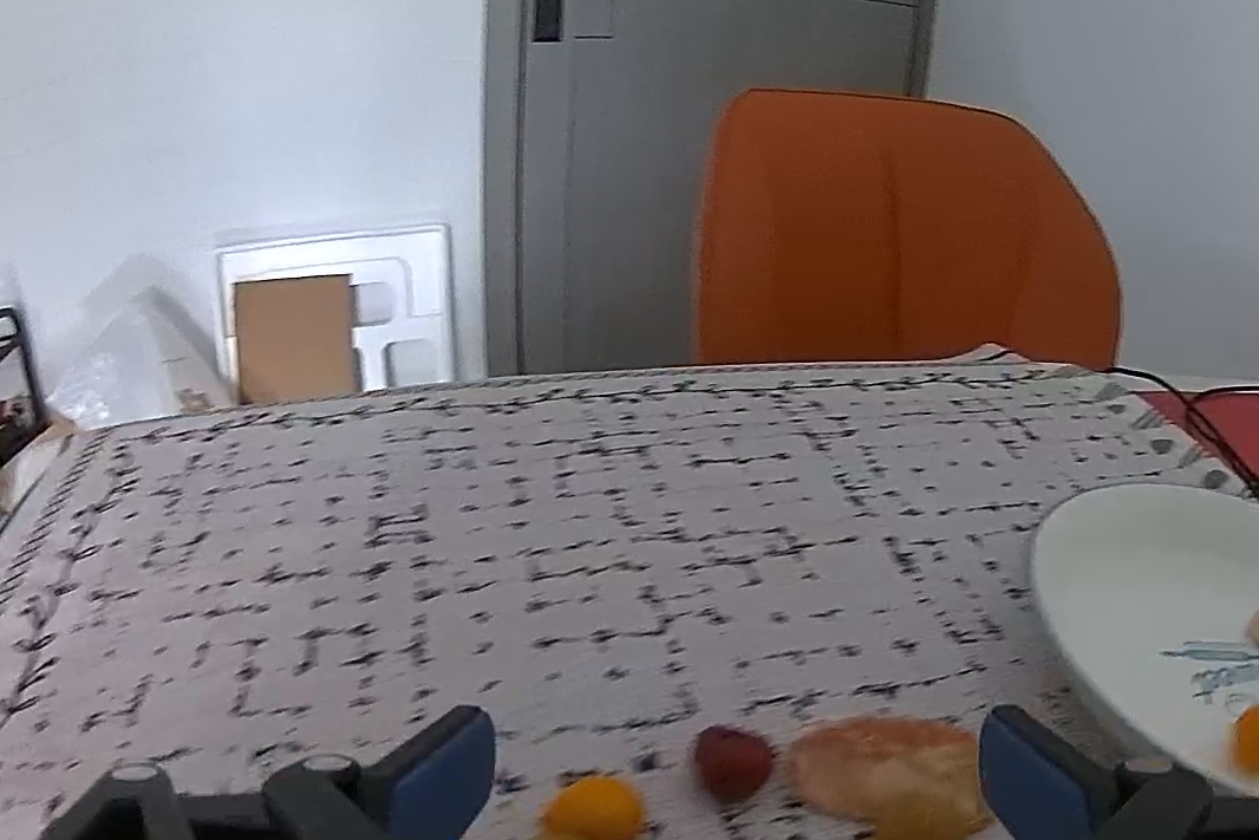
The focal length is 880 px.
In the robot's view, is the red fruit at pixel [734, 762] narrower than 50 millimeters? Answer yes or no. yes
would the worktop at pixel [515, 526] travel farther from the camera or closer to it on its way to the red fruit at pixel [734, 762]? closer
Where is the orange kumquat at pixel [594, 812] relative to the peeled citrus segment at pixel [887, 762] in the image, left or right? left
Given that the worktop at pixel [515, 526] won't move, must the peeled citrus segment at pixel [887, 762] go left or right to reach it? left
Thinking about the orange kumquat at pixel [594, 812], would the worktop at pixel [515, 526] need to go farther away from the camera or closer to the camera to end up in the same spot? closer
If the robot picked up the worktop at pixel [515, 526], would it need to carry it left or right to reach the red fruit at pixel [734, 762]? right
